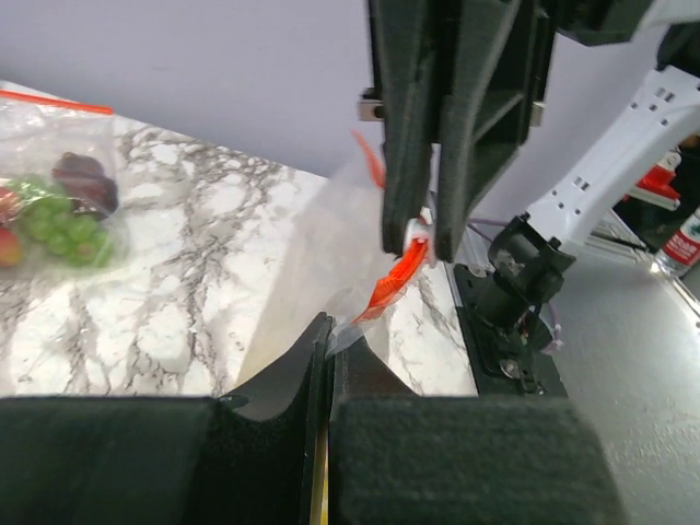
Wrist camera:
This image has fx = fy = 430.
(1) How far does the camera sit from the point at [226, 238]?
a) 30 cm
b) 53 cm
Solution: b)
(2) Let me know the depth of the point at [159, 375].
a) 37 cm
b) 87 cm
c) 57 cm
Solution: a)
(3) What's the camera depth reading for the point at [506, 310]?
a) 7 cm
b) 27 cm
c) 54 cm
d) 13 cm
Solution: c)
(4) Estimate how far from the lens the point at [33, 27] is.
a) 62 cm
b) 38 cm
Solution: a)
